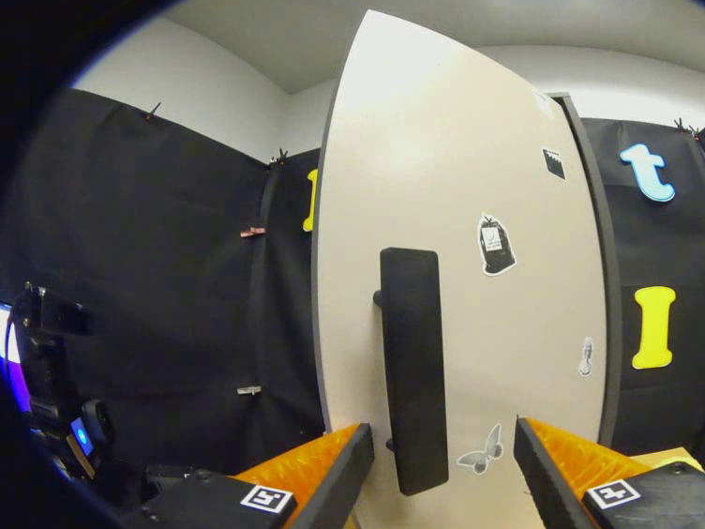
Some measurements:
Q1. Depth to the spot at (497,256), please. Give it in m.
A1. About 0.196 m.

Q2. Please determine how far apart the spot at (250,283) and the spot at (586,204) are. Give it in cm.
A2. About 123.4 cm.

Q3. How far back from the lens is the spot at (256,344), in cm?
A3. About 120.1 cm.

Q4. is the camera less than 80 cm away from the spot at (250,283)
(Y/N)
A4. N.

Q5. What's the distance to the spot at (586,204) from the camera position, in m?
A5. About 0.290 m.

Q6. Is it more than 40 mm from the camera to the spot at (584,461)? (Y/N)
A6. Y.

